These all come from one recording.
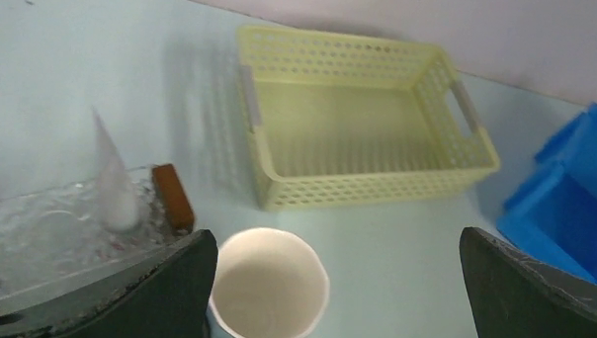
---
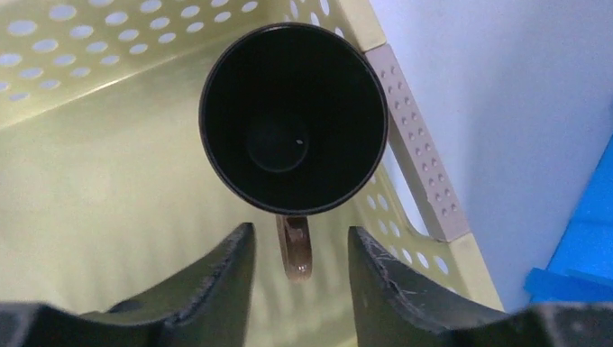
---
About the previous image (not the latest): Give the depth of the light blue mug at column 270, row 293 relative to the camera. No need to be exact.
339 millimeters

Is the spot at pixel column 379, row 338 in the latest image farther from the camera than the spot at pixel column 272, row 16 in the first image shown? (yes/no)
no

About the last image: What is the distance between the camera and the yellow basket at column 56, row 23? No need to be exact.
145 millimeters

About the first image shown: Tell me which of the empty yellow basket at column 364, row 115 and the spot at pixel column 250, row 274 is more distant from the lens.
the empty yellow basket at column 364, row 115

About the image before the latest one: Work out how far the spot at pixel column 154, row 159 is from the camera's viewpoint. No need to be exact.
469 millimeters

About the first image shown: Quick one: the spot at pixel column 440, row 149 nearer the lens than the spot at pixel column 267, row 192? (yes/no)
no

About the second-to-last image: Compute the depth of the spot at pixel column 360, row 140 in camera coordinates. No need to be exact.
561 millimeters

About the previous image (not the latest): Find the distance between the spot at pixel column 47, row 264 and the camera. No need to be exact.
326 millimeters

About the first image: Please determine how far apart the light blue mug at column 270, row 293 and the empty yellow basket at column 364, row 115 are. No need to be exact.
326 millimeters

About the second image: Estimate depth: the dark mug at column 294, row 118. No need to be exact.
199 millimeters

